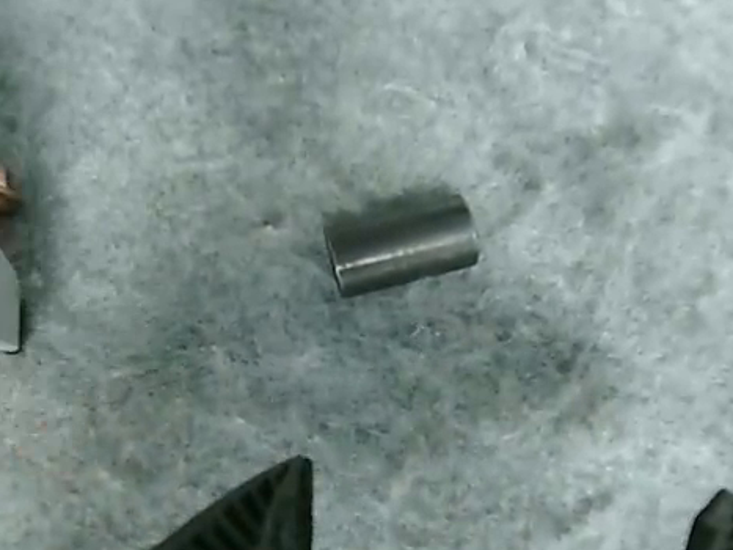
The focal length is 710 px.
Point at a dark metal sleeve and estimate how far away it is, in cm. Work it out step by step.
Position in the image: (399, 241)
Edge pixels: (330, 258), (473, 222)
Apparent size = √((473 - 330)² + (258 - 222)²) = 147 px
Actual size ≈ 3.4 cm
Depth = focal length × actual size / apparent size = 710 × 3.4 / 147 = 16.4 cm
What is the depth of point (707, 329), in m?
0.168
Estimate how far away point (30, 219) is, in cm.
17.5
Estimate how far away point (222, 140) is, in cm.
17.9
